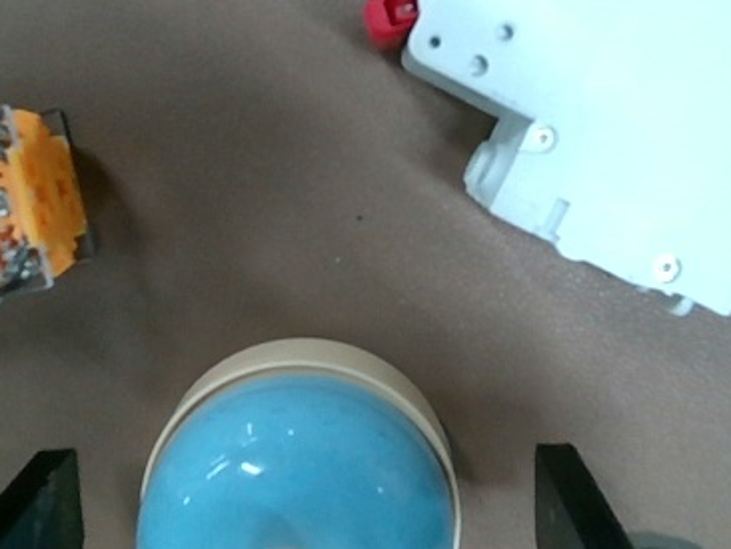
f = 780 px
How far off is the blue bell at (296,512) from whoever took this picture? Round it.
It's about 13 centimeters away.

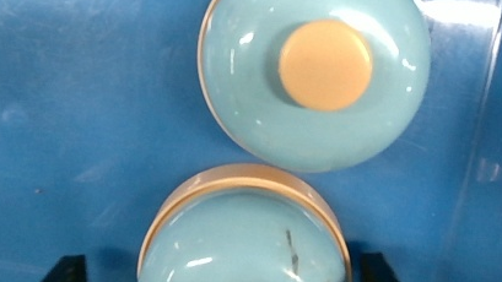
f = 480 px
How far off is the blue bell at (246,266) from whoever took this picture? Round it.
It's about 12 centimeters away.

